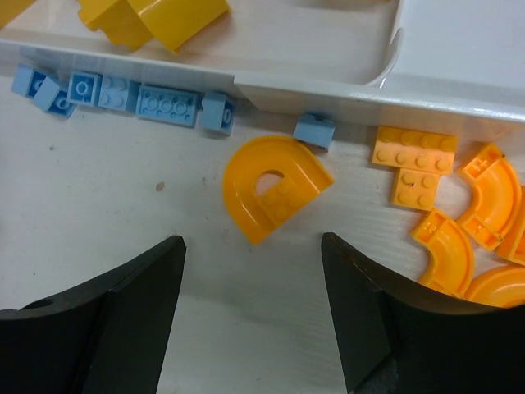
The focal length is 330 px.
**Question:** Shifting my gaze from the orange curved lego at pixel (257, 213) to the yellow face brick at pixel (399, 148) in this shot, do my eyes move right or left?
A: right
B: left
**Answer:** A

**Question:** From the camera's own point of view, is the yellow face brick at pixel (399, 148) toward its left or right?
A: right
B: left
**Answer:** A

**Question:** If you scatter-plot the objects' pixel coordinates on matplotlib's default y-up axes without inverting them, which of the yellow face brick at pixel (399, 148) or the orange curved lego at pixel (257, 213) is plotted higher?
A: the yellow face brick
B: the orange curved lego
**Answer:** B

